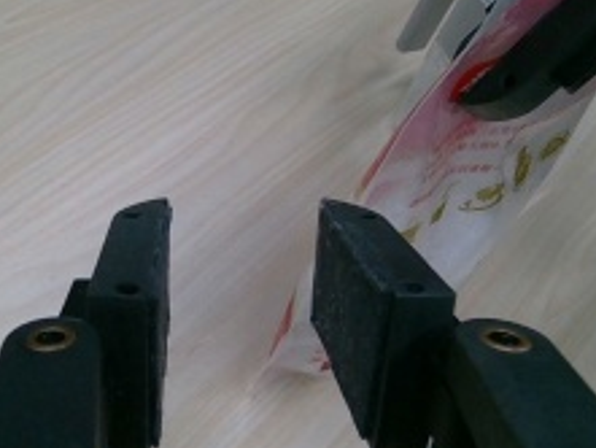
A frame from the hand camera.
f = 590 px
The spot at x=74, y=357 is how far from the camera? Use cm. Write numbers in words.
seven centimetres
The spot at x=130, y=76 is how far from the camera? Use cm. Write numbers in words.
thirty-six centimetres
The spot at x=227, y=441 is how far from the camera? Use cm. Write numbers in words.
twenty-four centimetres
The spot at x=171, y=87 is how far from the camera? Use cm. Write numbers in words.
thirty-six centimetres
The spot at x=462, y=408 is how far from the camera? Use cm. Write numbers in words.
seven centimetres
